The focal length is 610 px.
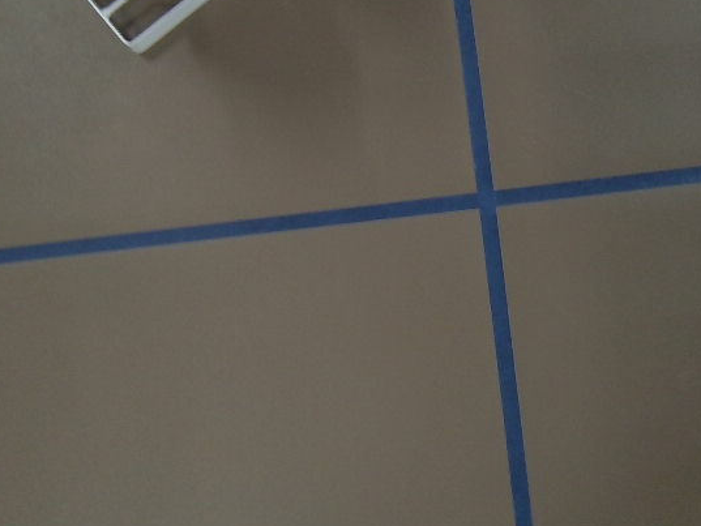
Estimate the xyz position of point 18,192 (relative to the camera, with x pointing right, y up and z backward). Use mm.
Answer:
(-209, 44, -386)

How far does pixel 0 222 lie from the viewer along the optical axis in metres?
0.39

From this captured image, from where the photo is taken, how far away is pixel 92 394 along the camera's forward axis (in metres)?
0.38

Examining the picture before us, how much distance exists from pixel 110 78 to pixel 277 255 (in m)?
0.15

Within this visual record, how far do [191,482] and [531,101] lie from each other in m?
0.31

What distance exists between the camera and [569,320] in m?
0.36

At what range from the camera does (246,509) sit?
36.7 centimetres

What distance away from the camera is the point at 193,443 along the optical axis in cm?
37.1

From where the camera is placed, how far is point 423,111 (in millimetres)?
368

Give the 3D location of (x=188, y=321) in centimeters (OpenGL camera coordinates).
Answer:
(-9.9, -3.6, -37.4)

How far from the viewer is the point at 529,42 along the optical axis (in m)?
0.36

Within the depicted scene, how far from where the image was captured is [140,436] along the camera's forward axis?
1.227 feet

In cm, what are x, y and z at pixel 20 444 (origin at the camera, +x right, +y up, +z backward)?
(-20.5, -11.3, -37.9)

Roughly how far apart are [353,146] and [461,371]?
0.494 feet

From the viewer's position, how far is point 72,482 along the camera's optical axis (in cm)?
37.6

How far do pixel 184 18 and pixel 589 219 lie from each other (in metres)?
0.28

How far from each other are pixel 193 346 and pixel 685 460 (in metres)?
0.30

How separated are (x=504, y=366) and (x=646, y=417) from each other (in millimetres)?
87
